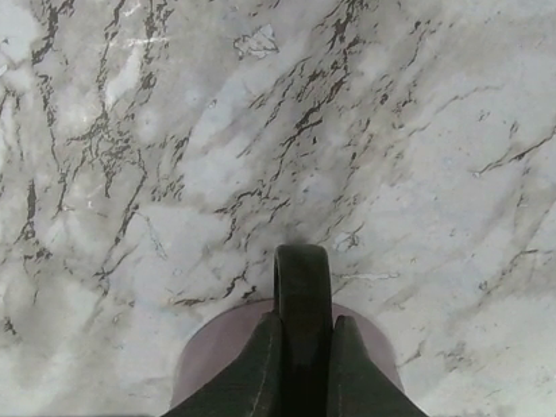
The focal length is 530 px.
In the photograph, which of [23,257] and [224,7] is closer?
[224,7]

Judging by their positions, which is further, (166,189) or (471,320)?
(471,320)

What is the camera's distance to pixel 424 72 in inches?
6.05

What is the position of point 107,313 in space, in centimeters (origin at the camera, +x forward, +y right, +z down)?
(19.2, -6.0, 3.8)

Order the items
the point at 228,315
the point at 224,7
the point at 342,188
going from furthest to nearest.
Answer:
the point at 228,315, the point at 342,188, the point at 224,7

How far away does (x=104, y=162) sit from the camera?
16.6 cm

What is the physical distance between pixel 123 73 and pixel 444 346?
0.149 metres

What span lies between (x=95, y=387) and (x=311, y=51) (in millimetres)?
150

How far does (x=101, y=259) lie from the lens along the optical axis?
0.596 feet

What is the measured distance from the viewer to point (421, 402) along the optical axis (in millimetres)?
216

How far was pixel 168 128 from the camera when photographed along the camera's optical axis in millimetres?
161

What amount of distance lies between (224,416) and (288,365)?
0.032m

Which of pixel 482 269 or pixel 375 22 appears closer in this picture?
pixel 375 22

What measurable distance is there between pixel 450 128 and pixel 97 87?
0.103m

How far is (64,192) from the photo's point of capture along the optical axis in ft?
0.559

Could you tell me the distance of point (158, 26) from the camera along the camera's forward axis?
0.488 feet

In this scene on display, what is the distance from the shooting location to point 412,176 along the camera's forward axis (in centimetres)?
16.8

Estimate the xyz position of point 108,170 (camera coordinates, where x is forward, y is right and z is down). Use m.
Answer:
(0.167, -0.050, -0.011)

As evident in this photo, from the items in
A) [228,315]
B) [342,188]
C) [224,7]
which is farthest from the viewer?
[228,315]

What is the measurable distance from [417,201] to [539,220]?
0.148 ft

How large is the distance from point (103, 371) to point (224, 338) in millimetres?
51

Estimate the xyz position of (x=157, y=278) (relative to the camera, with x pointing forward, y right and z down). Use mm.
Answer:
(185, -41, 24)

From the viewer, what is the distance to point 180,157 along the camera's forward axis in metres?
0.165
